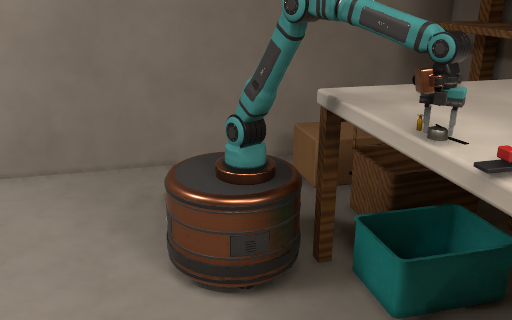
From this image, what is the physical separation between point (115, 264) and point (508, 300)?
1692 millimetres

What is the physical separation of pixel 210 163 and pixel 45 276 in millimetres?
871

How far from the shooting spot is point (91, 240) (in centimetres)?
242.7

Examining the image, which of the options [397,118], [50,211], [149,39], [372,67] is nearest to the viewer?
[397,118]

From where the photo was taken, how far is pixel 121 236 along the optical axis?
246.8cm

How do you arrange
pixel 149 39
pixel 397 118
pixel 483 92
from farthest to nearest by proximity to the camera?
pixel 149 39 > pixel 483 92 > pixel 397 118

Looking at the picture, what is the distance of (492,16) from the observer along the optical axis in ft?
10.268

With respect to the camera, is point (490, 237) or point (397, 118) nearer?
point (397, 118)

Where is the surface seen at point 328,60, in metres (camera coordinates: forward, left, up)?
(3.518, -0.525, 0.720)

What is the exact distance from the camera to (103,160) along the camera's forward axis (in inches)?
130.73

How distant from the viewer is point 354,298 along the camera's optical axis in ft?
6.531

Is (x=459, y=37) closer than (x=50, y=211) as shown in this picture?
Yes

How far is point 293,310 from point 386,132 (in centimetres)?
82.5

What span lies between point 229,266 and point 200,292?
0.646 feet

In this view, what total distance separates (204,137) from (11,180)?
129.3 cm

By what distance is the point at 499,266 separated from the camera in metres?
1.916

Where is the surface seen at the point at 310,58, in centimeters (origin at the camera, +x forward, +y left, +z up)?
(347.6, -39.0, 72.6)

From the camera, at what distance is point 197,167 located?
2158 mm

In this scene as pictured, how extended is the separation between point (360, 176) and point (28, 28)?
84.84 inches

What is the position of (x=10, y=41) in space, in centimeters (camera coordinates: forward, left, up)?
(293.5, 148.2, 71.5)

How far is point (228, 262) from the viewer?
1.938 metres

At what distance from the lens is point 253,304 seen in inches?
76.69

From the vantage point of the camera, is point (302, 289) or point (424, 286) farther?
point (302, 289)
